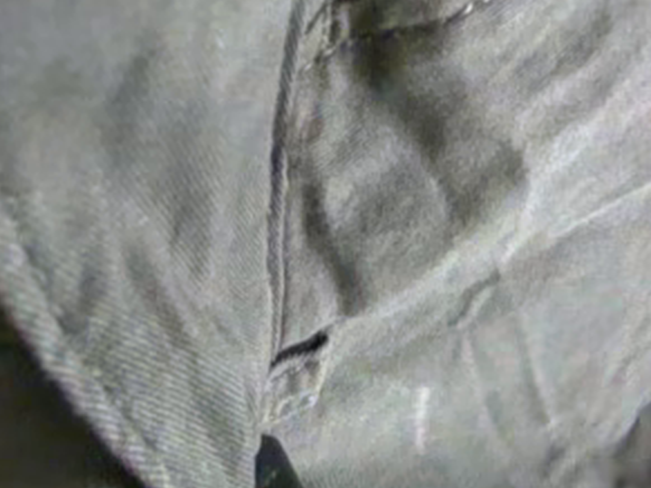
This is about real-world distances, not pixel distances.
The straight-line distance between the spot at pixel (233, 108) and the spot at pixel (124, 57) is 2 centimetres.
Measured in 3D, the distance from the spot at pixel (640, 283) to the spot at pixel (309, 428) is 15 centimetres.
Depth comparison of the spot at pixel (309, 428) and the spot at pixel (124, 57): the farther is the spot at pixel (309, 428).
